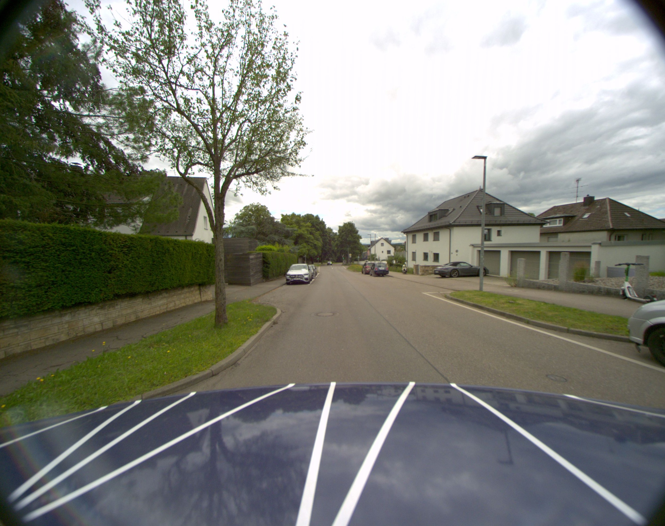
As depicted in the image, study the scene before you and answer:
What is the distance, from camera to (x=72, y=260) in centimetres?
469

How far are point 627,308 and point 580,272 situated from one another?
4.20 metres

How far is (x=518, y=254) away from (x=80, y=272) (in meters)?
23.6

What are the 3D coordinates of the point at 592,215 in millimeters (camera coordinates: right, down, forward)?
(33435, -6485, 30253)

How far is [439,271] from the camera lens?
65.2 ft

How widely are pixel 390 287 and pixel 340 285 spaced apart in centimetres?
380

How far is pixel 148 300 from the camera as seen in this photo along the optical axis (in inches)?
283

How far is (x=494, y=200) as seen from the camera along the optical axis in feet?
95.0

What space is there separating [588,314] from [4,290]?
13082 mm

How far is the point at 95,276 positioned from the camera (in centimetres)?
515

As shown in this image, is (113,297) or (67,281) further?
(113,297)

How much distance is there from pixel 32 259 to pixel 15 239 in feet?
1.22

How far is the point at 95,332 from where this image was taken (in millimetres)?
5541

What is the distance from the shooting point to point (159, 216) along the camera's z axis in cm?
1109

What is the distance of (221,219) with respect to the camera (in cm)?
541

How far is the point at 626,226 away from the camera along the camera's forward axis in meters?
27.4

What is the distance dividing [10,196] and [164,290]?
3761 millimetres

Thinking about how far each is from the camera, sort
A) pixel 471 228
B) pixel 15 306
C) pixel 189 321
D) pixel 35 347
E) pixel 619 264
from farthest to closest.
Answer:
pixel 471 228 → pixel 619 264 → pixel 189 321 → pixel 35 347 → pixel 15 306

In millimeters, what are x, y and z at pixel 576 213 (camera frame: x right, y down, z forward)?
(33754, -7316, 32504)

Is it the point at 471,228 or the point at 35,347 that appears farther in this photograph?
the point at 471,228

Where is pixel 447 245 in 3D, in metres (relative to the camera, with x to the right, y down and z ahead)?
(13.68, -2.36, 28.16)

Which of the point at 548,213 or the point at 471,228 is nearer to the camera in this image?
the point at 471,228

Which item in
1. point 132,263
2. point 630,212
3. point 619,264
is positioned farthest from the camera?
point 630,212
